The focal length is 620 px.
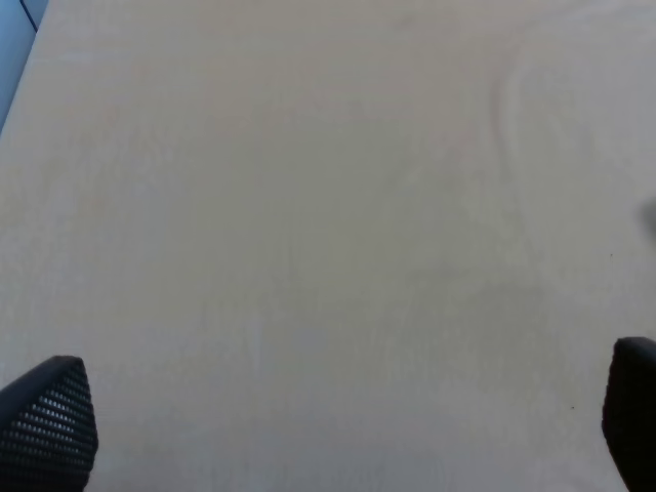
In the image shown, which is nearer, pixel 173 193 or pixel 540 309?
pixel 540 309

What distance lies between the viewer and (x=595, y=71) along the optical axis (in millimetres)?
516

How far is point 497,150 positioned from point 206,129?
0.737 feet

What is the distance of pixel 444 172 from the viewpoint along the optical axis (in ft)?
1.511

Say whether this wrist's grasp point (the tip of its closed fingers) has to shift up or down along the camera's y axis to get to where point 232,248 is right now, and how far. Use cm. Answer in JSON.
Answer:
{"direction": "up", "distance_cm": 2.7}

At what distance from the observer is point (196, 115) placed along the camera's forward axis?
19.77 inches

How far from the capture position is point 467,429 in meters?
0.355

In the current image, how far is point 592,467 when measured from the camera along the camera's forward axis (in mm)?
341

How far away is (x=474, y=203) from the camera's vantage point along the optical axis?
0.444 metres

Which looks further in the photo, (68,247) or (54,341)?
(68,247)

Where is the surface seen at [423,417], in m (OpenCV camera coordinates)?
(0.053, 0.097, 0.359)

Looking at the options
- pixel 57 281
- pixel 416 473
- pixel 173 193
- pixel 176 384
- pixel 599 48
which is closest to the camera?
pixel 416 473

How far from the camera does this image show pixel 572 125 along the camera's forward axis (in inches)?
19.02

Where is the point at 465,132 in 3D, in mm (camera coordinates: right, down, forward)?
(104, -88, 482)

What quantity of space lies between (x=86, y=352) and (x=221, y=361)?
8.5 cm

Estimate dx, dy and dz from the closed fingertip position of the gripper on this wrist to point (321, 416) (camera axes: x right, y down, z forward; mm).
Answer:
(-9, 70, 242)

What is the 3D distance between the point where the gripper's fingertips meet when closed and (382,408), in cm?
25.3

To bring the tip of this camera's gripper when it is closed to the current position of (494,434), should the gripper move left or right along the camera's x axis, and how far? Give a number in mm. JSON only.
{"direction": "right", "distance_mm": 88}

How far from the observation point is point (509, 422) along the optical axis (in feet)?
1.168

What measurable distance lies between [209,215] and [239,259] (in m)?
0.045

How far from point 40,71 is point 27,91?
0.085 feet

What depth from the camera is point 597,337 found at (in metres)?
0.383

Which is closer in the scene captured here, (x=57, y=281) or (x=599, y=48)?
(x=57, y=281)

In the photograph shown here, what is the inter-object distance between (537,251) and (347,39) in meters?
0.257

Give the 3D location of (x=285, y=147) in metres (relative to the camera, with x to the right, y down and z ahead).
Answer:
(-0.035, -0.077, 0.480)

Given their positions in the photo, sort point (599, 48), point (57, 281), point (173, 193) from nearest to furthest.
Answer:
point (57, 281), point (173, 193), point (599, 48)

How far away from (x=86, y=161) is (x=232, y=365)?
210 mm
